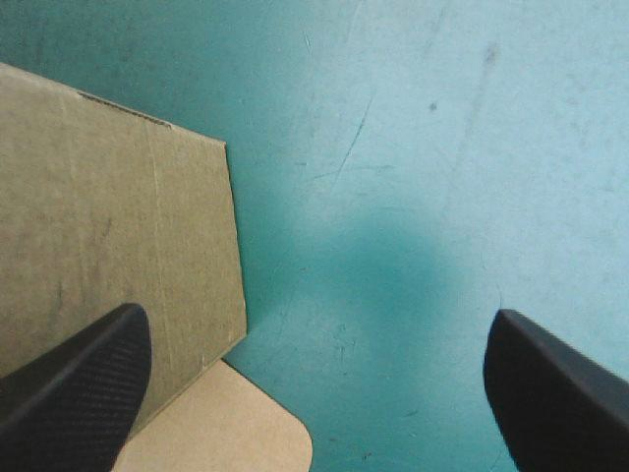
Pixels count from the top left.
(1) Tell me how far into the scene the spot at column 500, row 347 sits, measured from the camera. A rough figure will do.
Solution: 113 mm.
(2) How far into the scene is the spot at column 49, row 191, counting from the camera? A rough figure will do.
Solution: 125 mm.
(3) Please estimate how far the spot at column 283, row 101 lies from the spot at column 500, row 347. A rough figure will do.
Solution: 185 mm.
(4) Find the depth of the spot at column 177, row 101. A rough figure will do.
Solution: 271 mm.
(5) What's the spatial distance between the spot at column 177, row 101 and the spot at column 106, row 215? A rough figure will do.
Solution: 138 mm.
(6) Find the depth of the spot at column 283, row 101. A rough figure will do.
Solution: 262 mm.
(7) In this picture, how far from the camera is the spot at column 265, row 396? A rough figure will do.
Solution: 262 mm.
